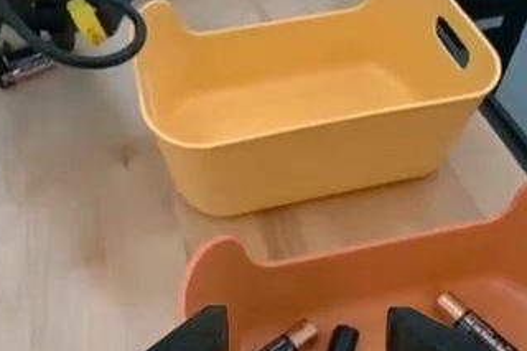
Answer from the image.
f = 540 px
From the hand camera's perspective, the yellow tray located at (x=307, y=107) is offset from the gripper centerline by 9 millimetres up.
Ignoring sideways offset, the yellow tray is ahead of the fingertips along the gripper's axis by 311 millimetres.
